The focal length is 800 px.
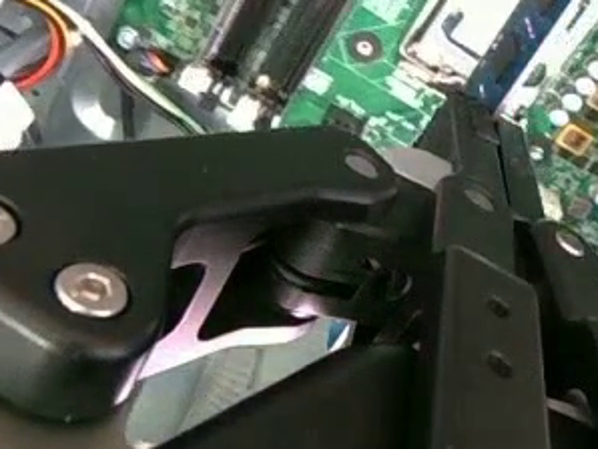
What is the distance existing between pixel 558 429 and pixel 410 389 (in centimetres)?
2.0

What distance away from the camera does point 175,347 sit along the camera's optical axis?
10.2cm

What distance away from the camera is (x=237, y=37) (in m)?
0.28

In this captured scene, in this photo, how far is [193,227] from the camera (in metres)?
0.09

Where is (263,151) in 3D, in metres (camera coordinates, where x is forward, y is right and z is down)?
(0.111, -0.005, -0.010)

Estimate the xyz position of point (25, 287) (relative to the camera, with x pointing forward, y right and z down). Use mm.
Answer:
(76, -24, 6)

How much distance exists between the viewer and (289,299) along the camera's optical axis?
0.12 m

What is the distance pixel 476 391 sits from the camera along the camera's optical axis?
0.256 ft

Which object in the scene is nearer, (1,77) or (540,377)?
(540,377)

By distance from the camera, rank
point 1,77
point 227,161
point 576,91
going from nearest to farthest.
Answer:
point 227,161
point 1,77
point 576,91

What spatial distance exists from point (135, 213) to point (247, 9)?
19.3cm

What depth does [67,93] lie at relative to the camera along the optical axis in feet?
1.06

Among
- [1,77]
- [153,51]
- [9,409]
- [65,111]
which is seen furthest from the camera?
[65,111]

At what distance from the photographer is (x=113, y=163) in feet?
0.31

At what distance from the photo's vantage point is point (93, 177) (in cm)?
9.2

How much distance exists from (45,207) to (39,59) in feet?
0.67

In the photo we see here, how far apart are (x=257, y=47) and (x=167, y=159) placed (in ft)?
0.63

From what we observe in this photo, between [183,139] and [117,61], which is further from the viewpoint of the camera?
[117,61]

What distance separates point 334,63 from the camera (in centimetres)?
28.7

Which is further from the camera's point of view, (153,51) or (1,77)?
(153,51)

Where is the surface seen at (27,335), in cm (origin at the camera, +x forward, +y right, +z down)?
(7.3, -2.3, 1.0)
